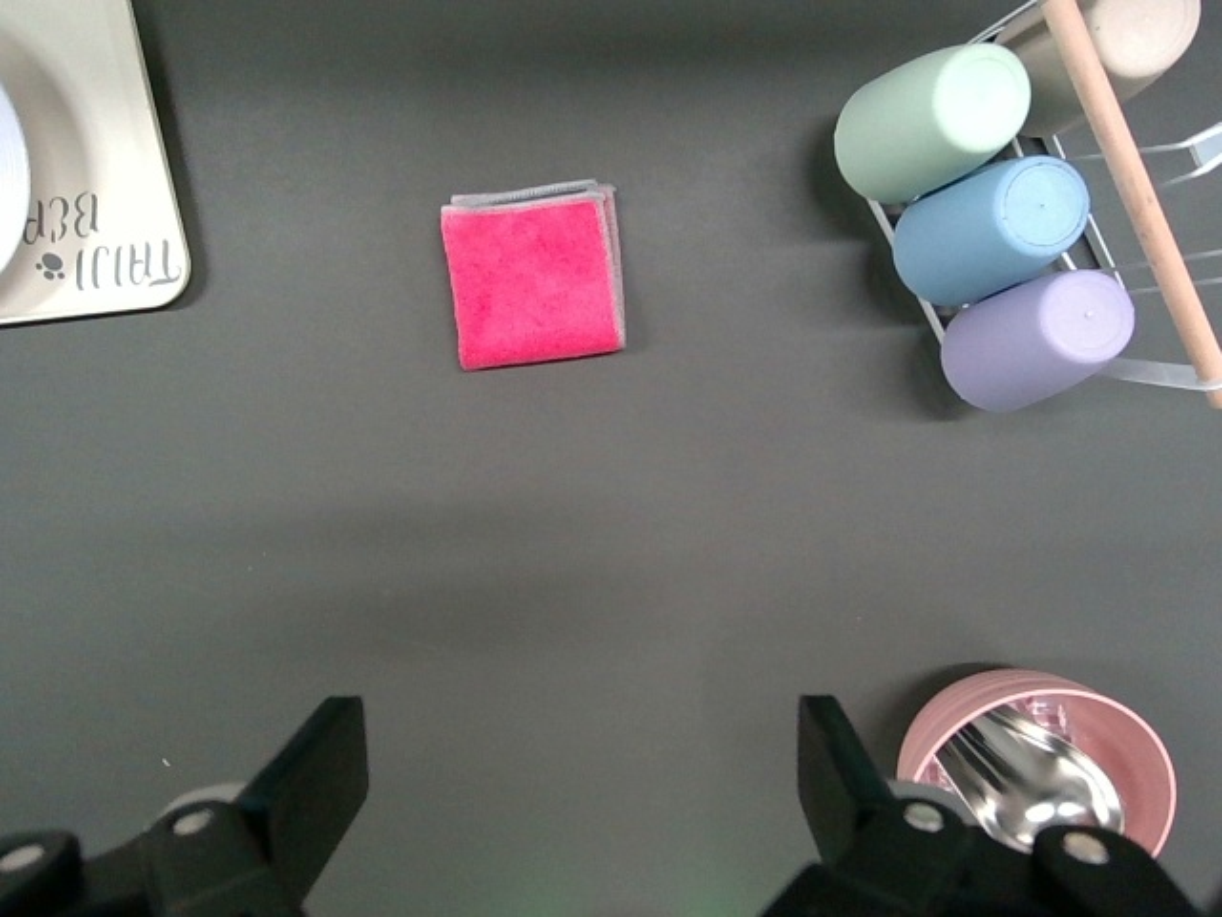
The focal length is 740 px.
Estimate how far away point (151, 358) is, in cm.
55.6
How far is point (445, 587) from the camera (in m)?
0.594
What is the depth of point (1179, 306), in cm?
37.9
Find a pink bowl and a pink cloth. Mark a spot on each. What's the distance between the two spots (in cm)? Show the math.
Pink bowl: at (1140, 768), depth: about 54.2 cm
Pink cloth: at (537, 276), depth: about 52.7 cm
Gap in the image plane: about 57.2 cm
Depth gap = 54.2 - 52.7 = 1.5 cm
Total distance = sqrt(gap in the image plane^2 + depth gap^2) = sqrt(57.2^2 + 1.5^2) = 57.2 cm
